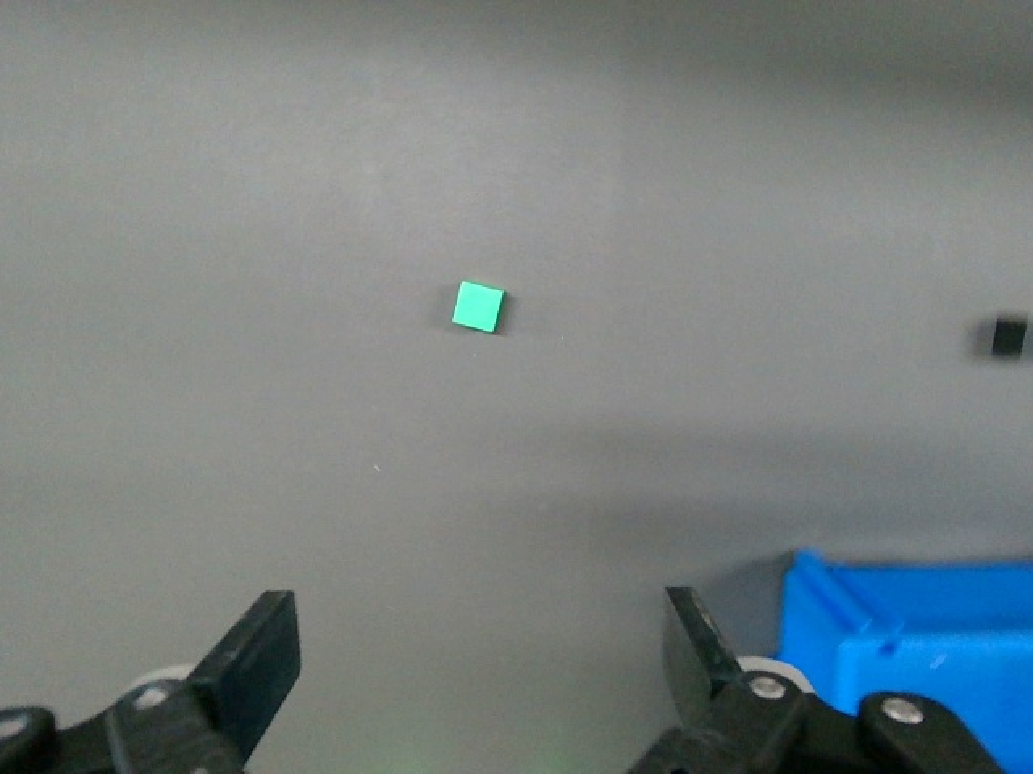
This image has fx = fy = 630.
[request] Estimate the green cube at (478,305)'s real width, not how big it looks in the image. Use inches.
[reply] 1.4
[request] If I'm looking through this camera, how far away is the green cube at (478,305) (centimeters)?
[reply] 52.3
